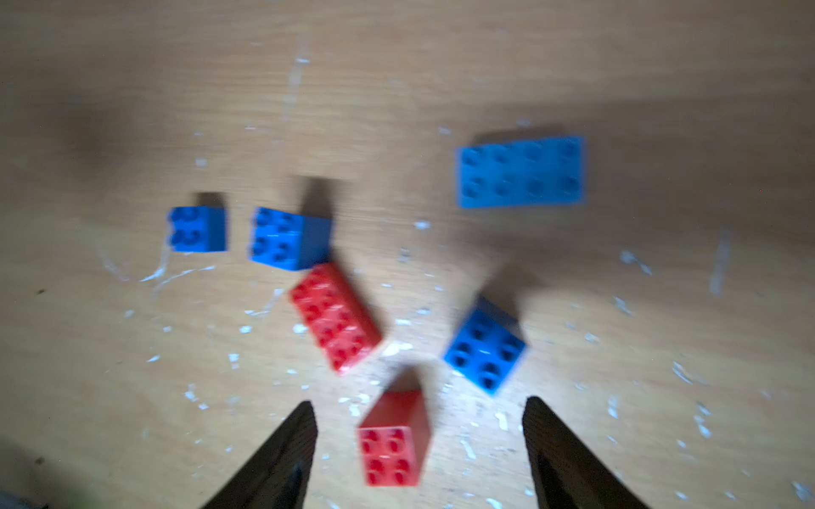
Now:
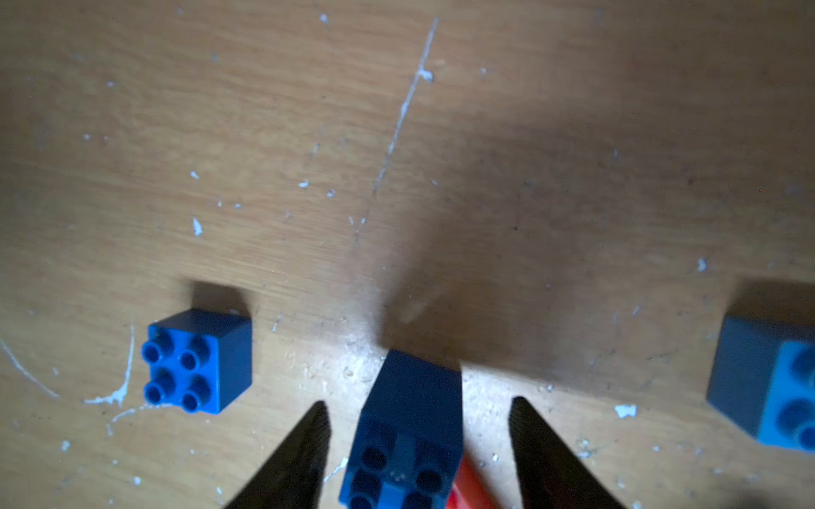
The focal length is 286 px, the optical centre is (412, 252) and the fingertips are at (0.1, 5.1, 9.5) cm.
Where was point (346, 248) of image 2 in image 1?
[271, 158]
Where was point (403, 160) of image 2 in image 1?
[294, 106]
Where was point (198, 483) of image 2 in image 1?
[200, 323]
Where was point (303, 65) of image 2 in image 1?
[248, 68]
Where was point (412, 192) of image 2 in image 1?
[300, 121]
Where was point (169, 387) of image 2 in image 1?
[181, 236]
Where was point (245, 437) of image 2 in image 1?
[225, 286]
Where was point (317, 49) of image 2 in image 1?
[253, 59]
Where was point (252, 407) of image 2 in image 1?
[228, 265]
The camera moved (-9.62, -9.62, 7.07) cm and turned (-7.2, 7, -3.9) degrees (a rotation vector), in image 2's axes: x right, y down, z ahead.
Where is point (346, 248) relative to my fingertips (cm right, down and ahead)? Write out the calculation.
In image 1: (271, 158)
Lens distortion: small
With the camera's turn undone = (271, 158) rotated by (7.2, -7, 3.9) degrees = (224, 95)
Parallax in y = 95 - 248 = -153 px
Pixels from centre = 95 - 252 = -157 px
Depth = (focal length × move down - pixels from centre × move ahead) / parallax = (286 × (-9.62) - (-157) × 7.07) / (-153) = (-2751.32 - (-1109.99)) / (-153) = -1641.33 / (-153) = 10.7 cm
Right of the camera = (x - centre x) × depth / focal length = (346 - 412) × 10.7 / 286 = -2.5 cm
Down from the camera = (y - centre y) × depth / focal length = (248 - 252) × 10.7 / 286 = -0.1 cm
Offset = (right, down, depth) - fingertips = (-2.5, -0.1, 10.7) - (0.1, 5.1, 9.5) = (-2.6, -5.2, 1.2) cm
If I closed now, would that point be between the fingertips? no
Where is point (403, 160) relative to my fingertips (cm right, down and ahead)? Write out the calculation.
In image 1: (294, 106)
Lens distortion: small
With the camera's turn undone = (294, 106) rotated by (7.2, -7, 3.9) degrees = (252, 36)
Parallax in x = 252 - 403 = -151 px
Pixels from centre = 252 - 412 = -160 px
Depth = (focal length × move right - pixels from centre × move ahead) / parallax = (286 × (-9.62) - (-160) × 7.07) / (-151) = (-2751.32 - (-1131.2)) / (-151) = -1620.12 / (-151) = 10.7 cm
Right of the camera ≈ -0.3 cm
Down from the camera ≈ -3.2 cm
Offset = (right, down, depth) - fingertips = (-0.3, -3.2, 10.7) - (0.1, 5.1, 9.5) = (-0.4, -8.3, 1.2) cm
If I closed now, would that point be between the fingertips? no
